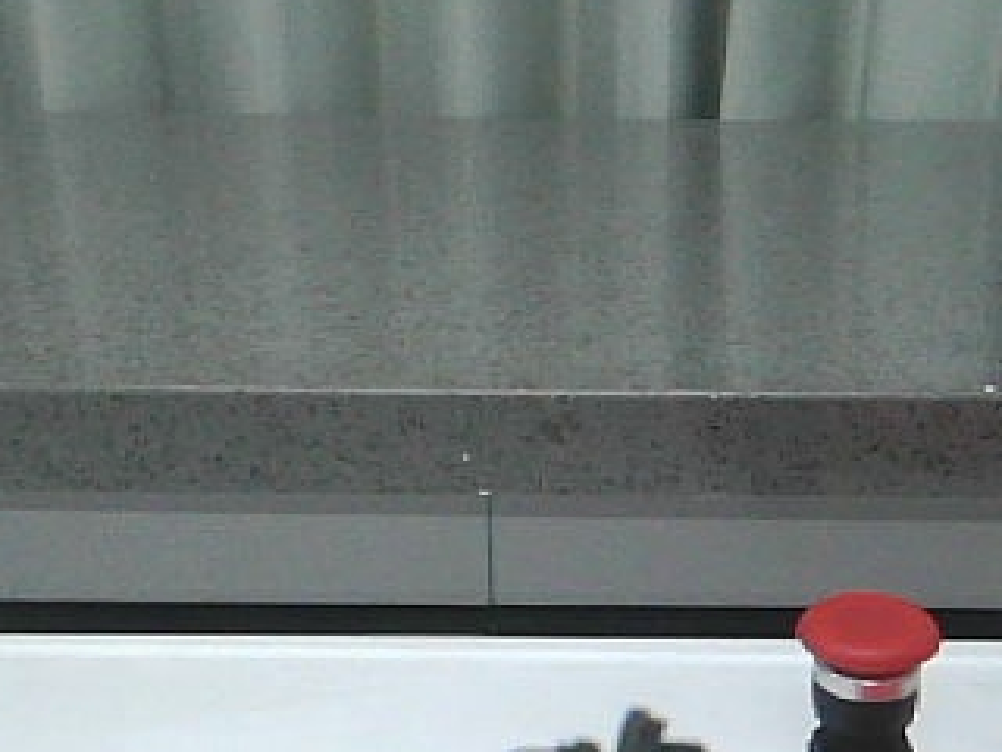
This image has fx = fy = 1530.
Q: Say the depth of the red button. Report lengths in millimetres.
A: Maybe 417 mm.
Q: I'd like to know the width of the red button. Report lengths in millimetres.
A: Just about 38 mm.
